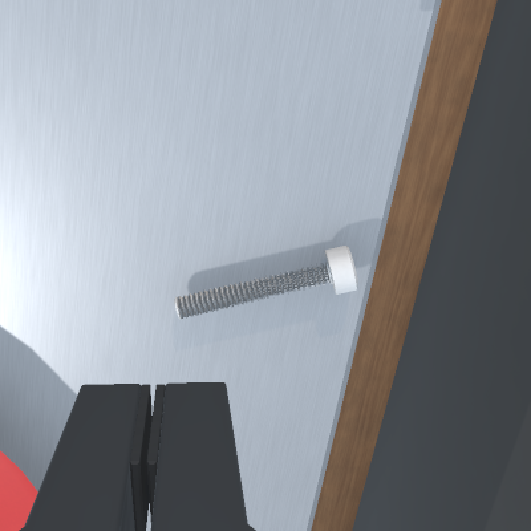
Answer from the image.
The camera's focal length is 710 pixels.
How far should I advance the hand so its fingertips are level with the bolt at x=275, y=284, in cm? Approx. 6.9 cm
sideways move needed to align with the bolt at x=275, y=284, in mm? Right by 24 mm
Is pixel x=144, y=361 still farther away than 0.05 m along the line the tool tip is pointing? Yes
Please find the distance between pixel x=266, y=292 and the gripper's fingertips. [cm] Approx. 7.4 cm
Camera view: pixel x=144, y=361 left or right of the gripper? Left
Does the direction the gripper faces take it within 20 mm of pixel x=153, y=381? No
